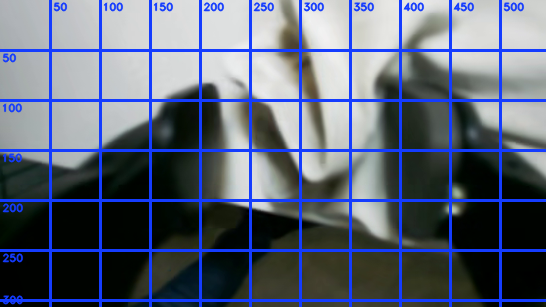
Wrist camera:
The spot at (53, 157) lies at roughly 17 cm from the camera.
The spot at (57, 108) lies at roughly 16 cm from the camera.
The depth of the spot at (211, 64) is 13 cm.
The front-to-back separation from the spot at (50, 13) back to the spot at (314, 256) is 82 cm.
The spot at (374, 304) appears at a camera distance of 94 cm.
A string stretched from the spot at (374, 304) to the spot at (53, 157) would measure 93 cm.
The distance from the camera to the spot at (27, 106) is 16 cm.
